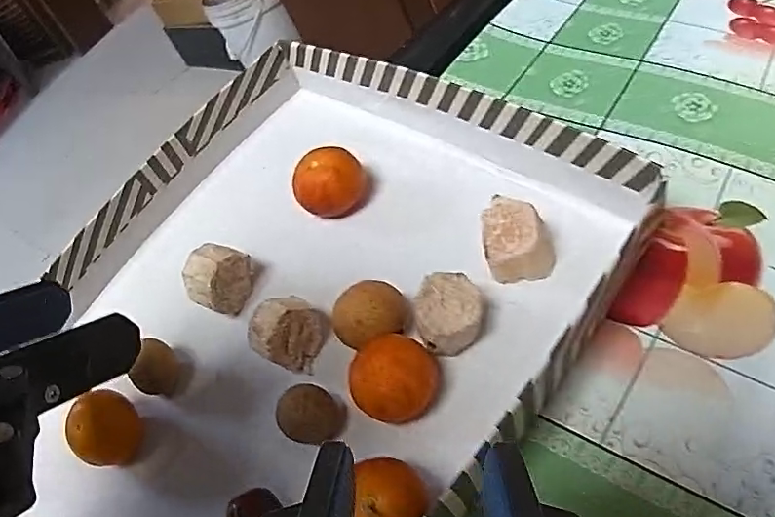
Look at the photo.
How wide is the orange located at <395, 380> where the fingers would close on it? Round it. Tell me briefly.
roughly 3 cm
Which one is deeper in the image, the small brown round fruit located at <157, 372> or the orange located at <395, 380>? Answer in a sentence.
The small brown round fruit sits farther back.
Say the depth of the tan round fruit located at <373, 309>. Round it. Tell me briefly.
Looks like 22 cm.
